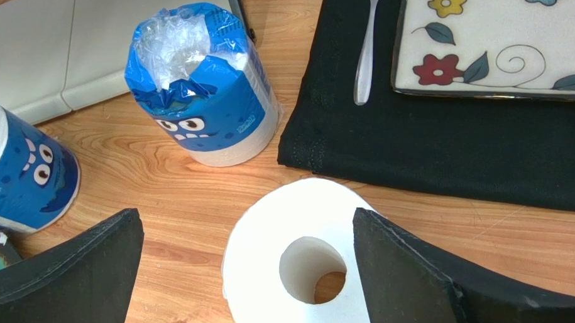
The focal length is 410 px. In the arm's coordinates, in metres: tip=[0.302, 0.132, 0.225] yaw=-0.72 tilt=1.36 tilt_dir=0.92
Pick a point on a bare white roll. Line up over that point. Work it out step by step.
Bare white roll: pixel (303, 276)
Going straight down, the gripper lands at: (328, 302)
Error right in the image ≈ -0.008 m
Error up in the image ≈ 0.009 m
Image right, in the arm's axes = (cos(yaw), sin(yaw)) = (cos(-0.72), sin(-0.72)) = (0.752, -0.659)
Image up, in the arm's axes = (-sin(yaw), cos(yaw)) = (0.659, 0.752)
Move = error right × image right + error up × image up = -0.008 × (0.752, -0.659) + 0.009 × (0.659, 0.752) = (0.000, 0.012) m
New position = tip + move = (0.302, 0.132) + (0.000, 0.012) = (0.302, 0.144) m
Length of the move = √(0.000² + 0.012²) = 0.012 m
Lined up to begin with (within 0.02 m)? 0.012 < 0.02, so yes
